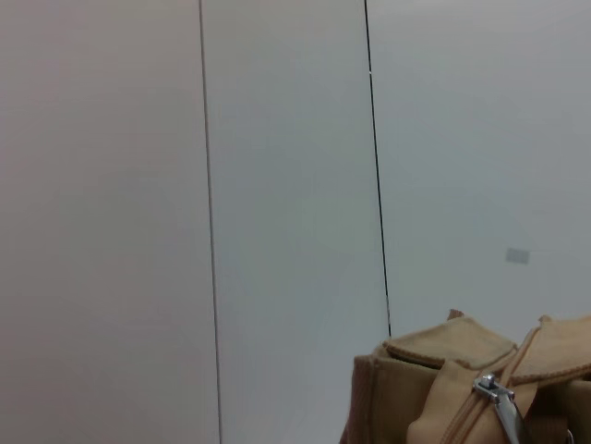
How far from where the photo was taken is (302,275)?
711mm

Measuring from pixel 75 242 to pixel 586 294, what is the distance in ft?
2.180

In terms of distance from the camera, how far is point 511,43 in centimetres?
83.1

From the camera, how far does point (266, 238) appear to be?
2.161ft

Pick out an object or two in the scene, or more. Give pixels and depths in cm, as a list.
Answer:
- pale panelled wall [278, 185]: 69.1 cm

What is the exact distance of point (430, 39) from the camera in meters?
0.895

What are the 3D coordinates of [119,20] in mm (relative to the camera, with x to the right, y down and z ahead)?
(-152, -182, 508)

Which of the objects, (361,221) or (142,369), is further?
(361,221)

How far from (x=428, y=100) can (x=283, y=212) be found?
347mm

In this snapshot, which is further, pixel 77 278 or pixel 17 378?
pixel 77 278

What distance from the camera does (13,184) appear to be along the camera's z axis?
0.393 m

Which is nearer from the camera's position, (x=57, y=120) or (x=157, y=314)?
(x=57, y=120)

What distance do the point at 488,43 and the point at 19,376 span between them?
0.765m

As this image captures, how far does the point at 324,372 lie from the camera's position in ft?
2.386

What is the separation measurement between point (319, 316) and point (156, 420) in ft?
0.948

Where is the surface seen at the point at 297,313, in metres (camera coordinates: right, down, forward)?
(0.010, 0.109, 0.692)

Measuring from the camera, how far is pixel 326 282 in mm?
755

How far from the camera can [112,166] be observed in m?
0.478
